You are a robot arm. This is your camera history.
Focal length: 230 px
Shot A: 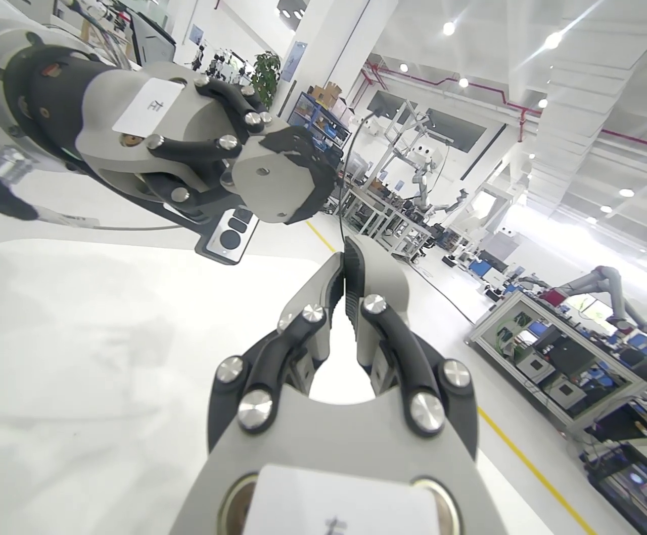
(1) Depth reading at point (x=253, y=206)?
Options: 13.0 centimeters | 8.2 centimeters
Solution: 13.0 centimeters
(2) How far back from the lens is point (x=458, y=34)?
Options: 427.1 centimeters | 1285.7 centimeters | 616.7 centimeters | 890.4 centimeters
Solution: 427.1 centimeters
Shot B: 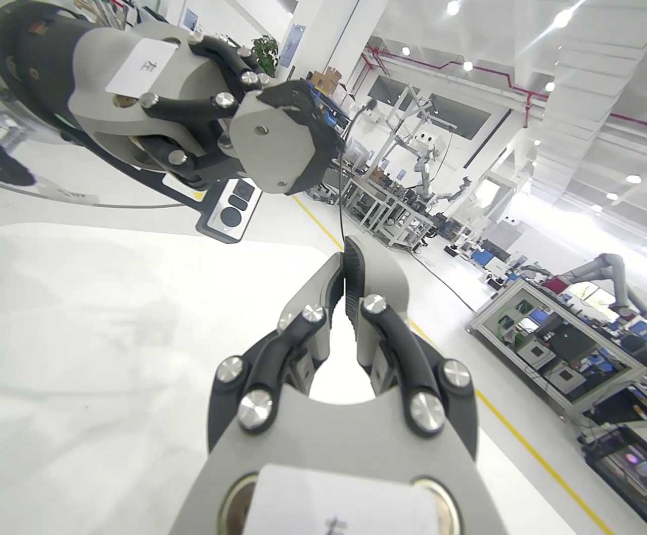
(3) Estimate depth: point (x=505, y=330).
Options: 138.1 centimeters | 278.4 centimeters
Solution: 278.4 centimeters
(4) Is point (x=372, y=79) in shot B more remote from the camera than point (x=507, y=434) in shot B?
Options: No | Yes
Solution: Yes
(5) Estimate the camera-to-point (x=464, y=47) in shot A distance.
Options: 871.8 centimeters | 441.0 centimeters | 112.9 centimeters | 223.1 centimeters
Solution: 441.0 centimeters
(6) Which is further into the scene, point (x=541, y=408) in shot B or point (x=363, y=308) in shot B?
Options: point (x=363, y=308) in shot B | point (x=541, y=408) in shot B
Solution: point (x=541, y=408) in shot B
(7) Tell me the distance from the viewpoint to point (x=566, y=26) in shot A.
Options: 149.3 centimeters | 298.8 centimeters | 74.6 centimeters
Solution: 298.8 centimeters
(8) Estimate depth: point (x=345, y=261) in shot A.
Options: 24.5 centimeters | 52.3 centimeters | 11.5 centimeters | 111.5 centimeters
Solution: 11.5 centimeters
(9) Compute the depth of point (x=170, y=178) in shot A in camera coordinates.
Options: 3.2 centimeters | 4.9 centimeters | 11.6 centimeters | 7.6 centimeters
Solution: 11.6 centimeters
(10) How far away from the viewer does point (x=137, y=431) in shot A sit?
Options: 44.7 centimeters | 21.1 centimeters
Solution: 21.1 centimeters
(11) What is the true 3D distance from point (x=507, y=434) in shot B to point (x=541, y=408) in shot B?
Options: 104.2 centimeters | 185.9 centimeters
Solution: 104.2 centimeters
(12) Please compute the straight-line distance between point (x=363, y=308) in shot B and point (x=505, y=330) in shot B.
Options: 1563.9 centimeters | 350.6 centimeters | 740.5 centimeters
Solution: 350.6 centimeters
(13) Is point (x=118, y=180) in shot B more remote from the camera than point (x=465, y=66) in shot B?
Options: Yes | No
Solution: No
